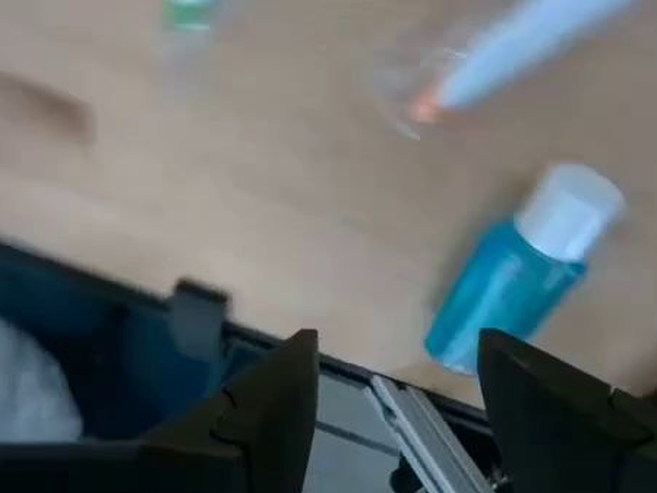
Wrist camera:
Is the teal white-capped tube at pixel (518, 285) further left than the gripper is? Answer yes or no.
No
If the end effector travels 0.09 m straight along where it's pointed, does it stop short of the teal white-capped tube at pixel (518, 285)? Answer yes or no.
No
